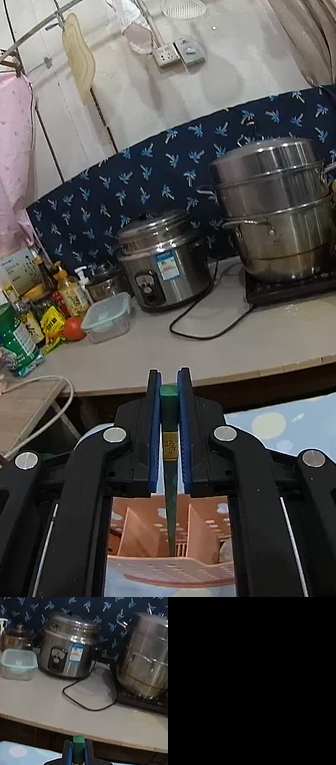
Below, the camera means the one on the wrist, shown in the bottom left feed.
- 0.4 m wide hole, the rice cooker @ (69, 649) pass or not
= Yes
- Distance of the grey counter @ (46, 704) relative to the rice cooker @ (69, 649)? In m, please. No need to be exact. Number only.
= 0.25
